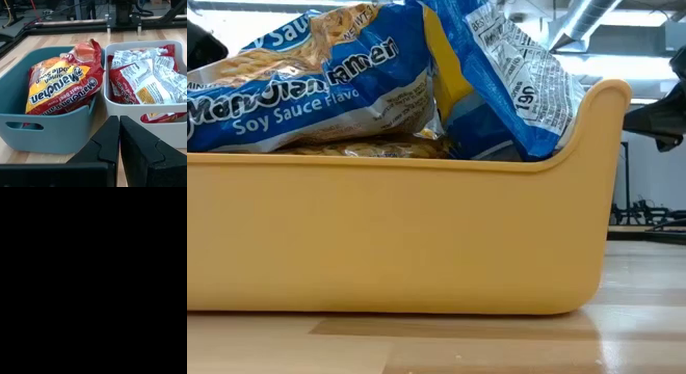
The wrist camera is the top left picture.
Compute the depth of pixel 35,75 in camera coordinates. Reply in plain English. That's 31.7 centimeters.
Pixel 183,16 and pixel 11,25: which is further from the camera? Reply in plain English. I'd go with pixel 11,25.
Measure pixel 183,16 to pixel 11,25, straight line. Reply in plain English. About 370.0 centimeters apart.
